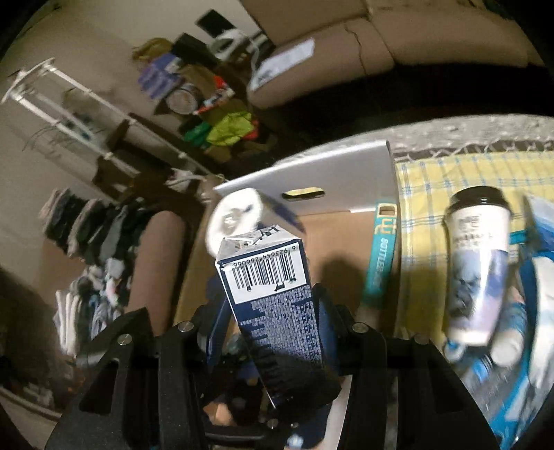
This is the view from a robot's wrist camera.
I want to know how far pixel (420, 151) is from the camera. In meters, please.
0.237 meters
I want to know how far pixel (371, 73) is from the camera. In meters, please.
0.512 meters
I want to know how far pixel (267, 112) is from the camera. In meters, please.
0.865 meters
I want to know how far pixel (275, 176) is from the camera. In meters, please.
0.246 meters
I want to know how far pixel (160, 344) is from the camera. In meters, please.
0.062 meters
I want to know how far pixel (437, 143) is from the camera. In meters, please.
0.221 meters
